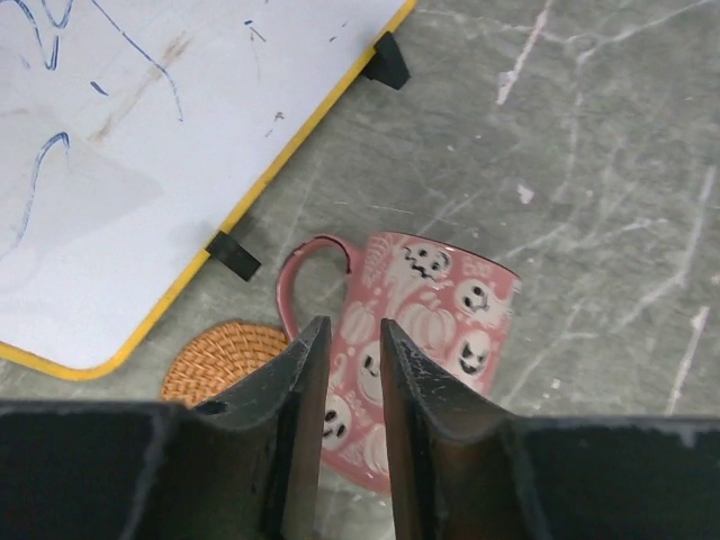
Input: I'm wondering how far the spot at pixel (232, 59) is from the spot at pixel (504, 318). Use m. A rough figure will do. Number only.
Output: 0.18
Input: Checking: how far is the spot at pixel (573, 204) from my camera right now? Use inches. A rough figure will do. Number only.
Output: 12
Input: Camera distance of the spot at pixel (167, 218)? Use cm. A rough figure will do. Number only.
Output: 22
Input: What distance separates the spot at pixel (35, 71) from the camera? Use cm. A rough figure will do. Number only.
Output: 17
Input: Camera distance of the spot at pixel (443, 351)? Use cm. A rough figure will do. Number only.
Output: 20
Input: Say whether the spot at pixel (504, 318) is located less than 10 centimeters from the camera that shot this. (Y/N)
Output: N
